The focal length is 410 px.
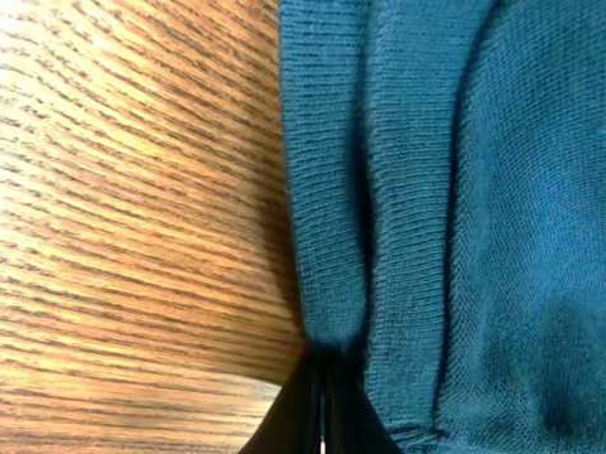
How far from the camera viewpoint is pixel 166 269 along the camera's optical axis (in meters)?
0.078

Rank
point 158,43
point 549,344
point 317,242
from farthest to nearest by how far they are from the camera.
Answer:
point 549,344 > point 317,242 > point 158,43

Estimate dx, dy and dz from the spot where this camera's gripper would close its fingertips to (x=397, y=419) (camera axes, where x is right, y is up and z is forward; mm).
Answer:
(20, -16, 10)

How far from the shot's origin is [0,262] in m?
0.069

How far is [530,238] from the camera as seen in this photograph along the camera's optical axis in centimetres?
9.6

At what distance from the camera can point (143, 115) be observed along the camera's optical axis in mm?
66

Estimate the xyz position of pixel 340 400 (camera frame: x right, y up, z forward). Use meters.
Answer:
(0.006, -0.029, 0.069)

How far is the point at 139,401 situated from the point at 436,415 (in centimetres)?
7.4

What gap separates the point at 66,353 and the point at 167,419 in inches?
1.07

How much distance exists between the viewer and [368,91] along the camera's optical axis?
0.247 ft

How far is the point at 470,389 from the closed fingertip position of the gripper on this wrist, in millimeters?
42

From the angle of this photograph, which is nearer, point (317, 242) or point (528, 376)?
point (317, 242)

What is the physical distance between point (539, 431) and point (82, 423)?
0.121 m

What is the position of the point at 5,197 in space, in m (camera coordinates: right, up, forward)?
(-0.046, 0.005, 0.065)

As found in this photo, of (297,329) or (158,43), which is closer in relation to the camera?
(158,43)

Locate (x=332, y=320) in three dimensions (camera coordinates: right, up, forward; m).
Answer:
(0.007, -0.021, 0.090)

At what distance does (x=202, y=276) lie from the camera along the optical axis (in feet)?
0.263

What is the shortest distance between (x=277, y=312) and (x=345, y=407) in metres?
0.028

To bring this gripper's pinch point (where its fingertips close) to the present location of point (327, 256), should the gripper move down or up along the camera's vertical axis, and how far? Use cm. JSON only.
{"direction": "up", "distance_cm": 2.8}

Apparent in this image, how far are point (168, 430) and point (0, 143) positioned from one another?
68 mm

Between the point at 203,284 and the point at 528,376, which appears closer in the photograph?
the point at 203,284

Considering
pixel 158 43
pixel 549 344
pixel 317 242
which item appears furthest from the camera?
pixel 549 344

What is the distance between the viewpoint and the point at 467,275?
94mm

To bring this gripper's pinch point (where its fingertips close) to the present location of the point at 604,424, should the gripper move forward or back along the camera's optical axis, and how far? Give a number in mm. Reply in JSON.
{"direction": "forward", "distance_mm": 22}

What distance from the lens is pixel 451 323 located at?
0.098 meters

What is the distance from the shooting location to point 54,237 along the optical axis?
70 millimetres
